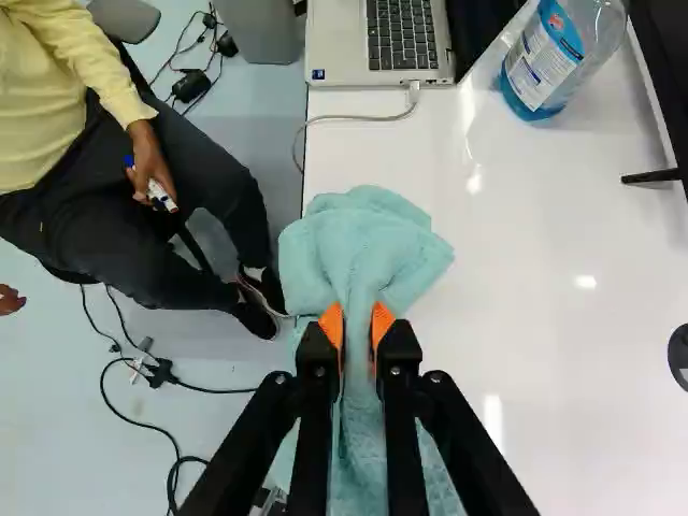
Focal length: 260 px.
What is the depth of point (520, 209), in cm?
34.5
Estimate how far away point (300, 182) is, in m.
1.206
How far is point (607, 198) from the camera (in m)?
0.347
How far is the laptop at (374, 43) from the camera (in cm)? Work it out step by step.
Real size ≈ 26.0 cm
Edges: (306, 43), (489, 43)
Size in the image = 489 - 306 = 183 px
Distance from the camera = focal length * real size / size in the image = 260 * 26.0 / 183 = 36.9 cm
